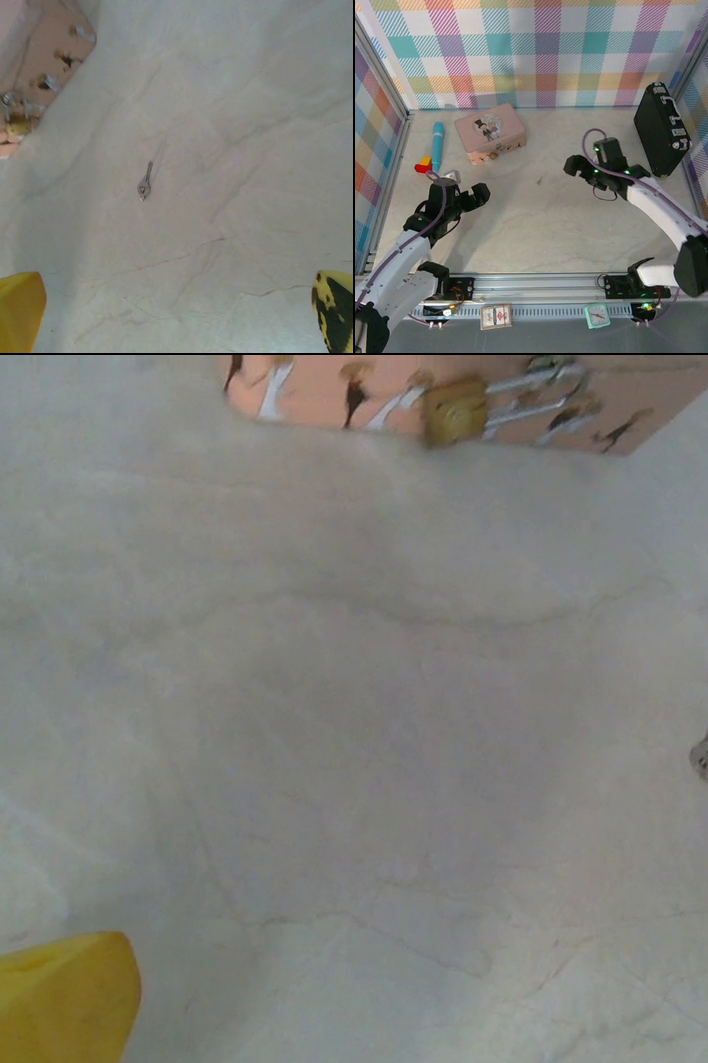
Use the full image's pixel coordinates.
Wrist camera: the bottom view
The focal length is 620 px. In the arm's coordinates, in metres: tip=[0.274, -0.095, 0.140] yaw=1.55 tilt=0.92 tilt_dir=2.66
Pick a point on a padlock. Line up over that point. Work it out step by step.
Padlock: at (453, 410)
Going straight down, the gripper lands at: (247, 956)
Offset right in the image ≈ 0.052 m
Offset up in the image ≈ 0.210 m
Image right, in the arm's axes = (cos(yaw), sin(yaw)) = (cos(1.55), sin(1.55)) = (0.021, 1.000)
Image up, in the arm's axes = (-sin(yaw), cos(yaw)) = (-1.000, 0.021)
Move = offset right × image right + offset up × image up = 0.052 × (0.021, 1.000) + 0.210 × (-1.000, 0.021) = (-0.209, 0.056) m
Target = tip + move = (0.274, -0.095) + (-0.209, 0.056) = (0.065, -0.039) m
Distance to move = √((-0.209)² + 0.056²) = 0.216 m
Lined up before moving (within 0.02 m)? 0.216 ≥ 0.02, so no
